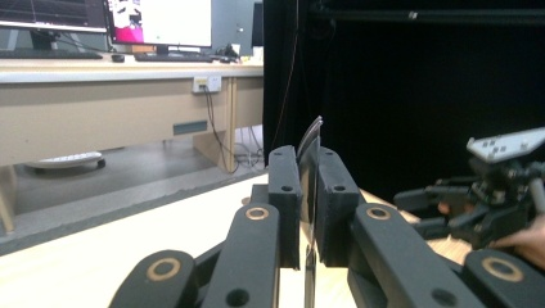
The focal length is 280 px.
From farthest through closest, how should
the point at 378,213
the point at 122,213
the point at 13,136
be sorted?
the point at 122,213 > the point at 13,136 > the point at 378,213

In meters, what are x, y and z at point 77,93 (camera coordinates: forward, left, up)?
(1.241, 0.874, 0.275)

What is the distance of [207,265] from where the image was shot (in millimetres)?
66

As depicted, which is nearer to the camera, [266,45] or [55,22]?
[266,45]

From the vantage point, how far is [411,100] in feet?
4.039

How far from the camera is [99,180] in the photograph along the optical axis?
5.585ft

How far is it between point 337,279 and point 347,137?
3.989ft

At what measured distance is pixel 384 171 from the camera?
1419 mm

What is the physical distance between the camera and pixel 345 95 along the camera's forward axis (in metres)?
1.519

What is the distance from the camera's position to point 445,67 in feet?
3.590

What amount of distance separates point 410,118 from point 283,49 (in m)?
0.739

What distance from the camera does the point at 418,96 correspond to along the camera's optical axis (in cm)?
120.4

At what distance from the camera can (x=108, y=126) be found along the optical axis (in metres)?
1.373

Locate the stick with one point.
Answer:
(310, 137)

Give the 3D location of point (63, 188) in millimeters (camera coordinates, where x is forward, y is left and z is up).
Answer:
(1596, 1207, -195)

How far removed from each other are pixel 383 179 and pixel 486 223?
120.1cm

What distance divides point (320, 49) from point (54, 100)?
51.20 inches

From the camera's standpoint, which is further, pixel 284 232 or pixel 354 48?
pixel 354 48
